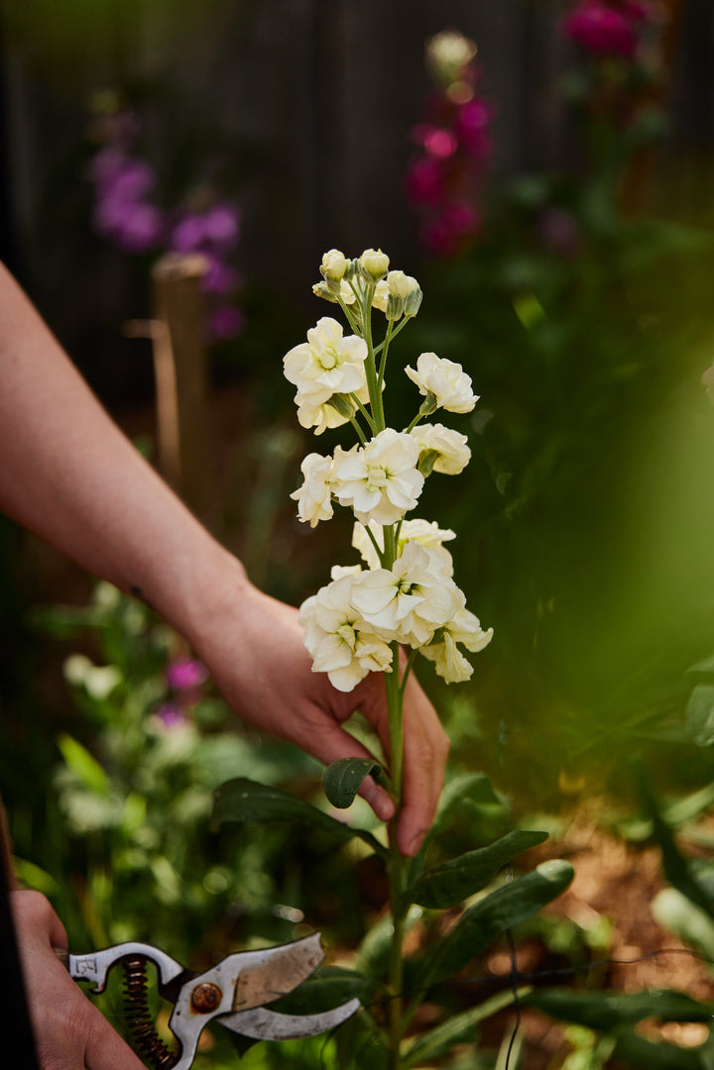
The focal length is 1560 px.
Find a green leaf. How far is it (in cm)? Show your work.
Pixel: (280, 809)
Opposite edges: (215, 794), (385, 847)
Apparent span = √((385 − 215)² + (847 − 794)²) = 178 px
True span ≈ 8.5 cm
Distance from the camera = focal length × true span ÷ apparent span = 1560 × 8.5 ÷ 178 = 74.5 cm
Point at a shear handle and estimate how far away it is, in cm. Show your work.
Pixel: (118, 952)
Opposite edges: (67, 964), (187, 971)
Apparent span = √((187 − 67)² + (971 − 964)²) = 120 px
True span ≈ 5.3 cm
Distance from the camera = focal length × true span ÷ apparent span = 1560 × 5.3 ÷ 120 = 68.9 cm
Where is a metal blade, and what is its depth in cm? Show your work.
Pixel: (286, 1021)
Opposite edges: (216, 1020), (359, 1008)
Apparent span = √((359 − 216)² + (1020 − 1008)²) = 144 px
True span ≈ 6.4 cm
Distance from the camera = focal length × true span ÷ apparent span = 1560 × 6.4 ÷ 144 = 69.3 cm
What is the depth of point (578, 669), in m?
0.812
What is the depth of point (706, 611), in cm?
75.0
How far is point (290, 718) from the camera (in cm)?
74.8
